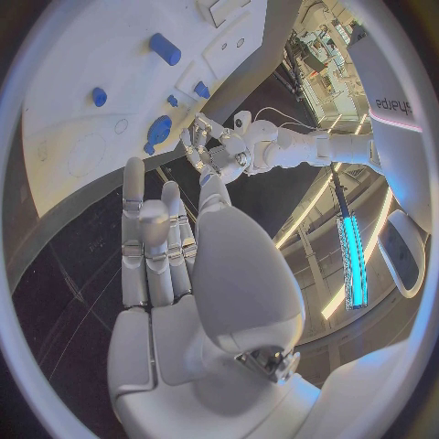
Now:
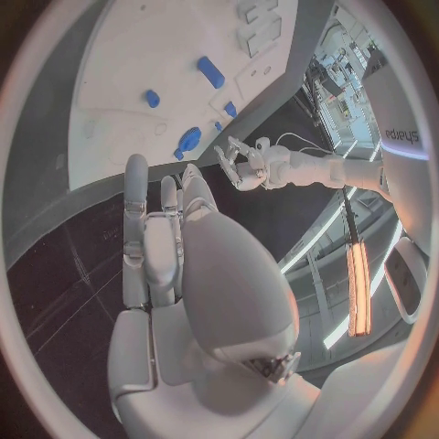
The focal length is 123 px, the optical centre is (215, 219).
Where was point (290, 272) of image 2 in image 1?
[283, 248]
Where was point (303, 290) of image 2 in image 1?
[297, 264]
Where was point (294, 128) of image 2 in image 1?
[276, 104]
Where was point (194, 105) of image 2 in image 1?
[156, 92]
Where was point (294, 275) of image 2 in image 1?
[287, 251]
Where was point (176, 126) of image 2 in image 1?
[140, 119]
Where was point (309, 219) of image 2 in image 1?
[297, 195]
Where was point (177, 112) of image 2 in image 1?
[137, 104]
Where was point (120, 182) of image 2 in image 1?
[89, 193]
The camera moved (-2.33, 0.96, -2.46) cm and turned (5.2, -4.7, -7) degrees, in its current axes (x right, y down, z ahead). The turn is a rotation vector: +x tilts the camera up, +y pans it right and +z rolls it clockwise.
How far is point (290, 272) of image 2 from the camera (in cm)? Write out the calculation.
Match in image 1: (283, 248)
Lens distortion: too large to triangulate
Estimated depth ≈ 257.5 cm
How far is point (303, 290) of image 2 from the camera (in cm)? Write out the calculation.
Match in image 1: (297, 264)
Lens distortion: too large to triangulate
Estimated depth ≈ 213.3 cm
